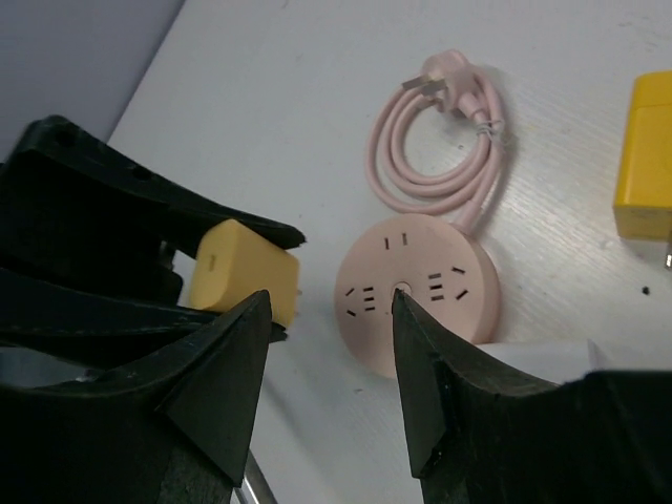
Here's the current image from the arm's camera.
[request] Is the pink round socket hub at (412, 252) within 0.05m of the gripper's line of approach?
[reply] No.
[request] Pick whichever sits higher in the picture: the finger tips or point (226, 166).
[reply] Point (226, 166).
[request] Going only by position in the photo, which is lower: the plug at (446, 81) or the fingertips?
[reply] The fingertips.
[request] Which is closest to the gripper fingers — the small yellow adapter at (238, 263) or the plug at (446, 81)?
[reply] The small yellow adapter.
